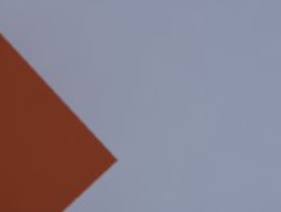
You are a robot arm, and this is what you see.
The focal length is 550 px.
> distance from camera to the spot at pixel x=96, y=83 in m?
0.21
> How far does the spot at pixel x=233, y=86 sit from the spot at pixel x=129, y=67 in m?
0.04
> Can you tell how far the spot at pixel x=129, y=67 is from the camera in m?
0.21
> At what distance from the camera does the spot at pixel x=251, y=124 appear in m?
0.22
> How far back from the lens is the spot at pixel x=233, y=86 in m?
0.22
